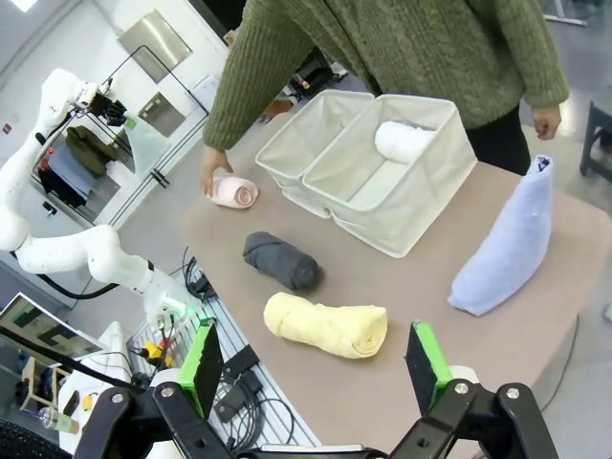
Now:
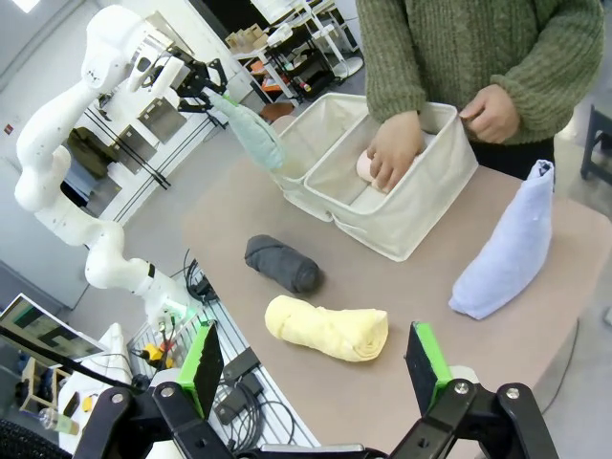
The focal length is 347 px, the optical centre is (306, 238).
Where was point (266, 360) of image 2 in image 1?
[265, 357]
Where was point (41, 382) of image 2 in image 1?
[41, 381]
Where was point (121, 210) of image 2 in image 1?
[121, 209]
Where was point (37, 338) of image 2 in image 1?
[37, 338]
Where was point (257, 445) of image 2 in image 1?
[257, 443]
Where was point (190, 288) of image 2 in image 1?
[189, 286]
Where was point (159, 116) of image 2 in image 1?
[157, 114]
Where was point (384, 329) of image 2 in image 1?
[384, 325]
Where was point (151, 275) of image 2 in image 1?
[150, 273]
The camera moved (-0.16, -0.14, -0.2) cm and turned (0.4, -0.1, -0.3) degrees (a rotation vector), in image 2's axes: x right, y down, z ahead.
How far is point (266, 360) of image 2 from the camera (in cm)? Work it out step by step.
In image 1: (265, 357)
Lens distortion: small
With the camera's turn undone = (265, 357) rotated by (-0.4, 0.1, 0.3) degrees = (265, 359)
Parallax in x = 265 − 266 = -1 px, too small to triangulate
Depth ≈ 66.2 cm
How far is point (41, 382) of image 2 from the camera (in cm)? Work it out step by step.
In image 1: (41, 381)
Lens distortion: too large to triangulate
Depth ≈ 218.1 cm
